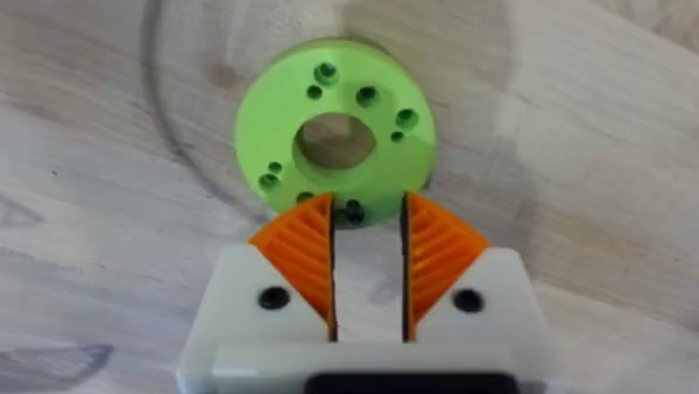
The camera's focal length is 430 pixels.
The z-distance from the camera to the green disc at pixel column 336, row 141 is 8.1 in.
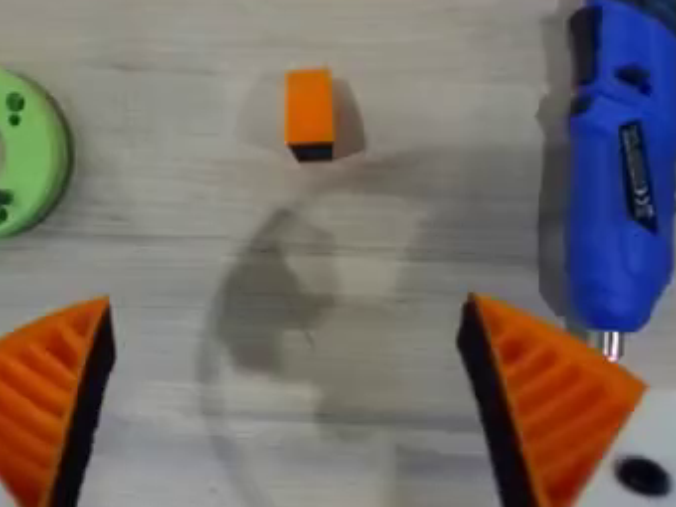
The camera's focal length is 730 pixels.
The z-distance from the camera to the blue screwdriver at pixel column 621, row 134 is 13.3 in.
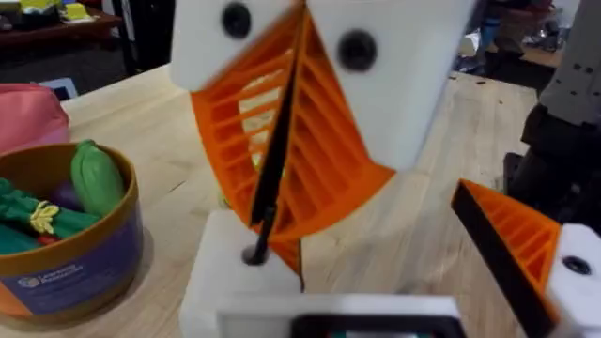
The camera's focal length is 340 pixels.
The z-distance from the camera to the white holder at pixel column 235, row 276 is 4.8 in.
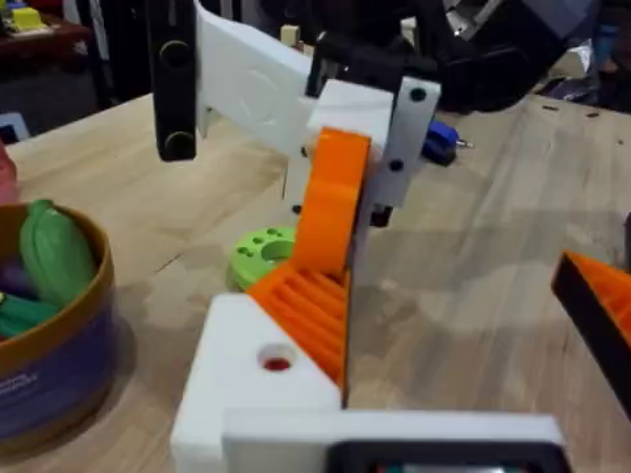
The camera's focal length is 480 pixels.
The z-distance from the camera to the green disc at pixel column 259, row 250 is 16.8 in.
